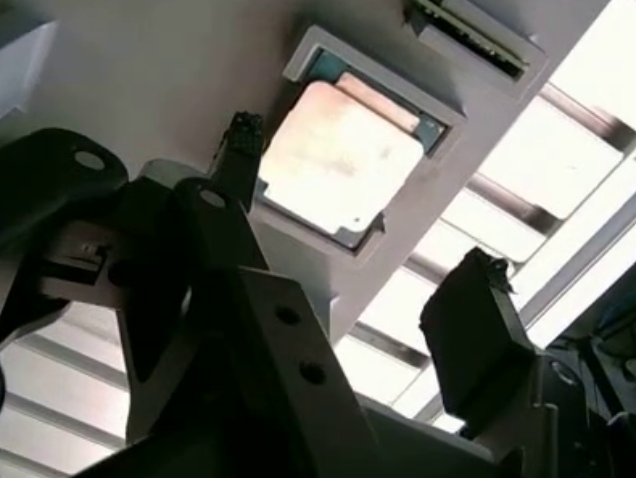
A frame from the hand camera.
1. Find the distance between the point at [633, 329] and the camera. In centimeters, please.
Looks like 121.5 cm.
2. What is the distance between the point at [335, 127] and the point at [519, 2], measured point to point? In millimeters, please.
roughly 66 mm
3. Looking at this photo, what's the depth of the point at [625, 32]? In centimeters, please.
20.4 cm from the camera.
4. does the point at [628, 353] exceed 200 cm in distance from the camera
nope
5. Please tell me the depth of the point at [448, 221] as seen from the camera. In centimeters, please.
Approximately 24.0 cm.
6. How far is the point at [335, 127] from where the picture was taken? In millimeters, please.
About 198 mm.
